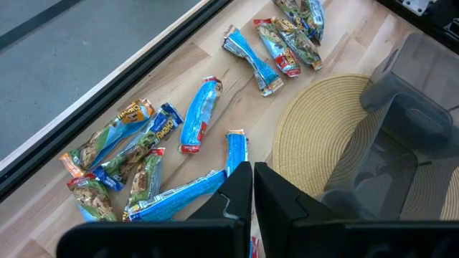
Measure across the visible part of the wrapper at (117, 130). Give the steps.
Actual span ~ 12.8 cm
Edges: (67, 168), (151, 106)
Span in the image = sqrt((151 - 67)**2 + (168 - 106)**2) = 104 px
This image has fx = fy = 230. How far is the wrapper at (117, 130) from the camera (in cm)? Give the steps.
Depth = focal length * actual span / span in the image = 230 * 12.8 / 104 = 28.3 cm
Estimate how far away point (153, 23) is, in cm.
141.2
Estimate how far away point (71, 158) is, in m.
0.29
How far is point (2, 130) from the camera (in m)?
1.07
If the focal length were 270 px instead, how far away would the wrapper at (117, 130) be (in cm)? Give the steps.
Depth = focal length * actual span / span in the image = 270 * 12.8 / 104 = 33.2 cm
